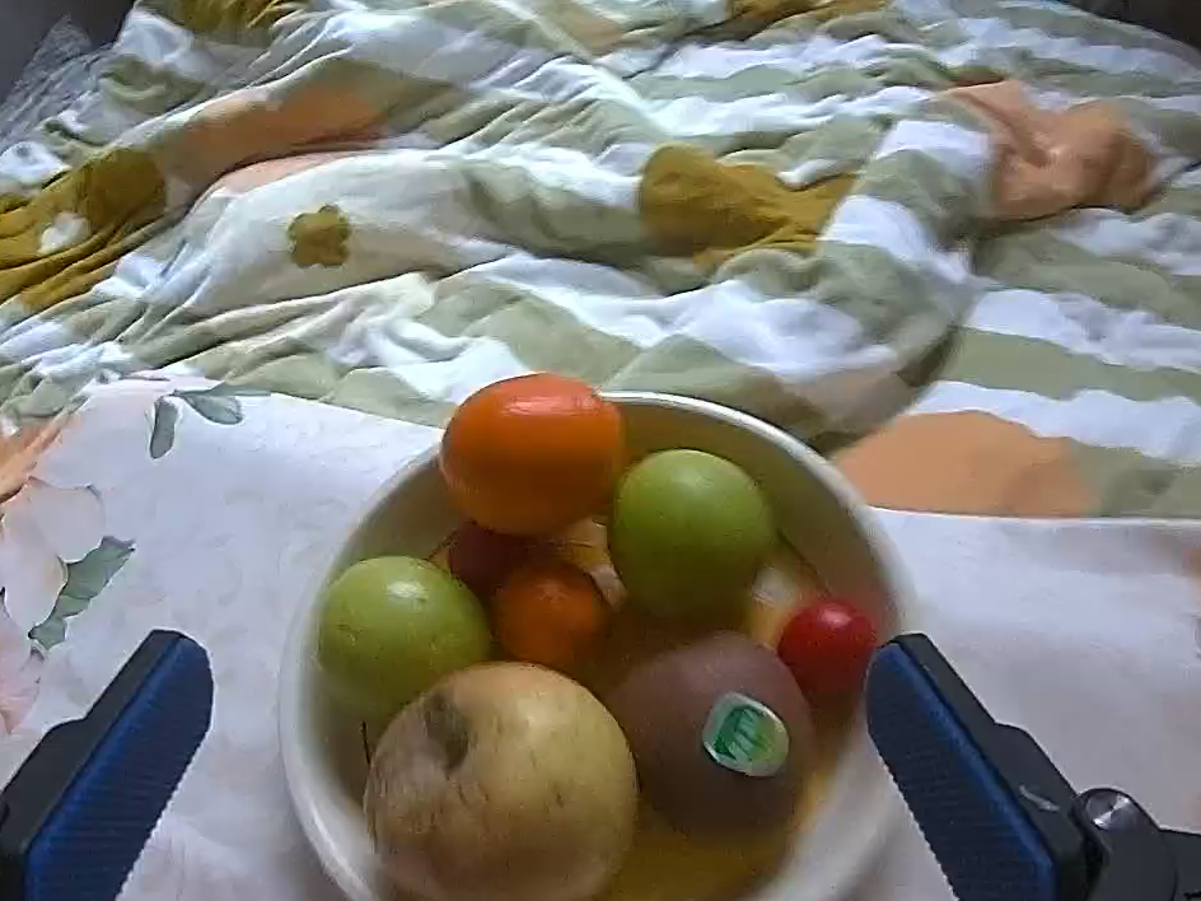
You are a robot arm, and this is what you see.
> Which way would a fan aimed from the kiwi at the larger orange at <533, 449> push the air, right or left as seen by the camera?
Left.
> In a swap of the larger orange at <533, 449> and the kiwi, is the larger orange at <533, 449>'s trip across the image toward the right or left?
Right.
